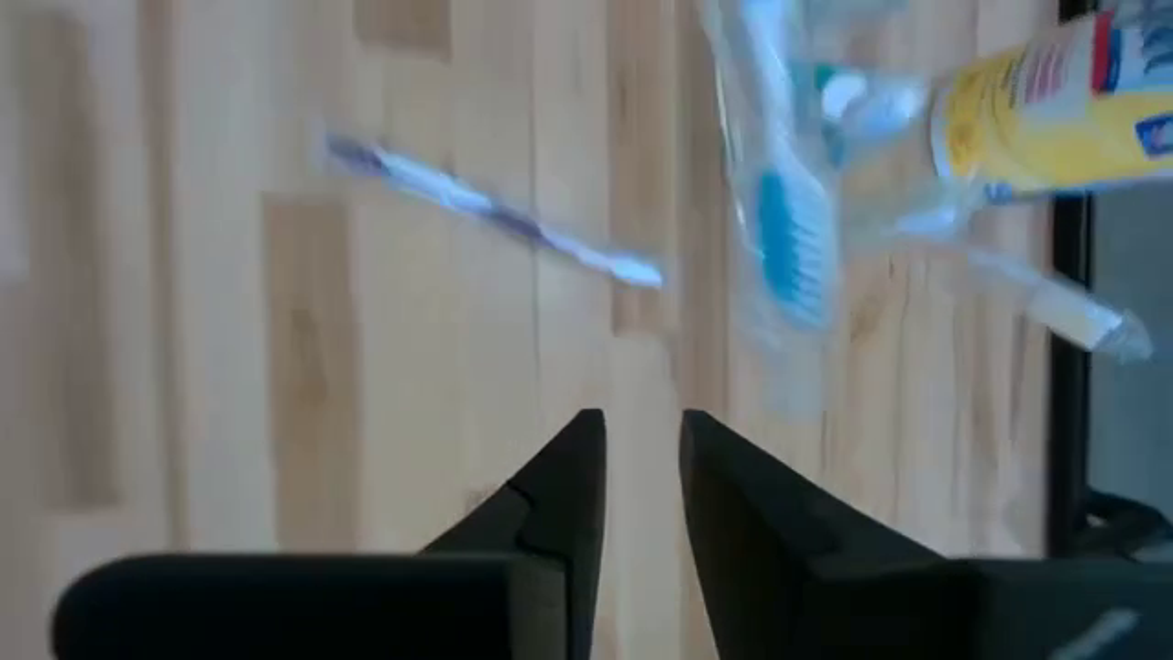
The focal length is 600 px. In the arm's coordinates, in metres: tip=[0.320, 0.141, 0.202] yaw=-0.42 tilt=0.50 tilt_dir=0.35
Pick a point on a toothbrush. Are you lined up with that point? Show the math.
Toothbrush: pixel (369, 162)
Where the gripper would land: (453, 360)
Gap right in the picture: about -0.042 m
Gap up in the picture: about 0.099 m
Picture right, in the arm's axes = (cos(yaw), sin(yaw)) = (cos(-0.42), sin(-0.42)) = (0.913, -0.408)
Picture up, in the arm's axes = (-sin(yaw), cos(yaw)) = (0.408, 0.913)
Move = gap right * picture right + gap up * picture up = -0.042 * (0.913, -0.408) + 0.099 * (0.408, 0.913) = (0.002, 0.108) m
Goal = tip + move = (0.320, 0.141) + (0.002, 0.108) = (0.322, 0.249) m
Length of the move = sqrt(0.002^2 + 0.108^2) = 0.108 m
Lined up (within 0.02 m)? 0.108 >= 0.02, so no
